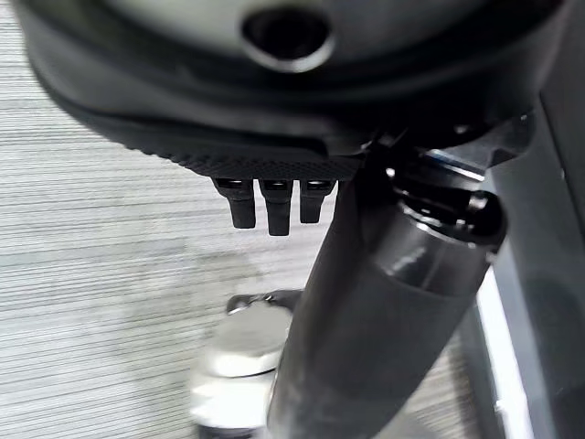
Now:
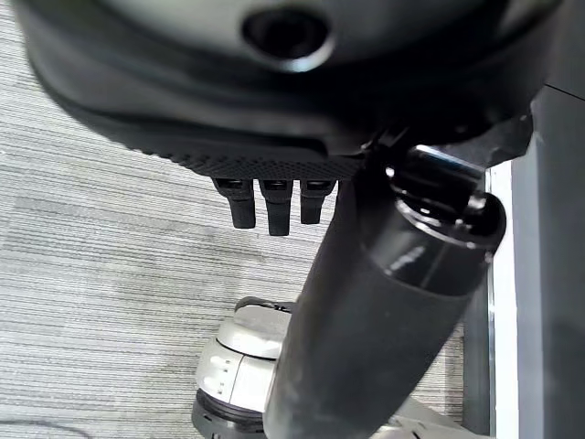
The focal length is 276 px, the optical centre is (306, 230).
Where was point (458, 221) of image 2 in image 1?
on the gripper
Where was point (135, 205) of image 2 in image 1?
[96, 238]
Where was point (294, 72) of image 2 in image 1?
on the gripper
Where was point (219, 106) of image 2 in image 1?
on the gripper
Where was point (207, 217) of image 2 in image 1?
[172, 232]
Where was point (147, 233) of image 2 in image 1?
[116, 263]
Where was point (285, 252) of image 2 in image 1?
[258, 247]
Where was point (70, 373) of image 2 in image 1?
[75, 416]
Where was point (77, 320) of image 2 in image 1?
[64, 365]
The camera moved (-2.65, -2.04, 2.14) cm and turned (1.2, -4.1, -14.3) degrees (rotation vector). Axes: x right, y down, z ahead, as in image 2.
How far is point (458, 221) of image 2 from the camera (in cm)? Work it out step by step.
In image 1: it moves with the camera, so can't triangulate
Depth by eye ≈ 5.7 cm
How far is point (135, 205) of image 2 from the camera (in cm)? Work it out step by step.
In image 1: (96, 238)
Lens distortion: small
Without the rotation = (96, 238) rotated by (-1.2, 4.1, 14.3) degrees = (129, 196)
Parallax in y = 196 − 205 = -9 px, too small to triangulate
Depth by eye ≈ 53.9 cm
